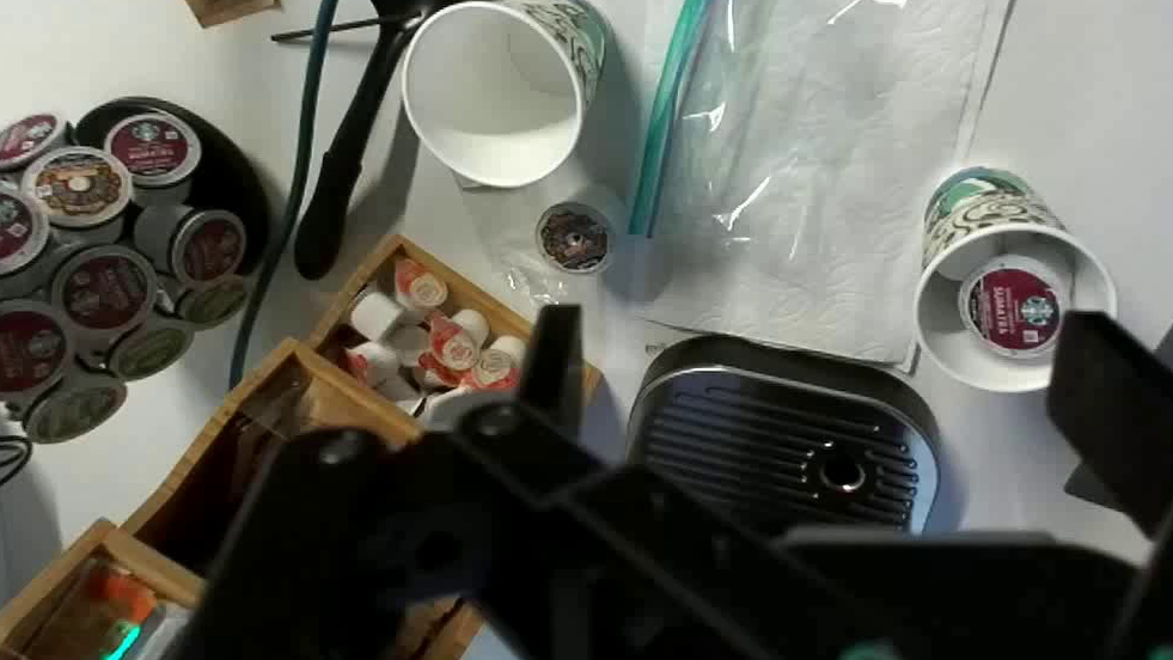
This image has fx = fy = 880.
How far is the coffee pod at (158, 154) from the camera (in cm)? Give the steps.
Real size ~ 6.2 cm
Endpoints: (135, 115), (184, 198)
Size in pixels = sqrt((184 - 135)**2 + (198 - 115)**2) = 96 px
Distance = focal length * real size / size in pixels = 880 * 6.2 / 96 = 56.8 cm
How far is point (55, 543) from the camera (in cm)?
85.5
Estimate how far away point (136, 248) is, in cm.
53.4
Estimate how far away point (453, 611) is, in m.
0.444
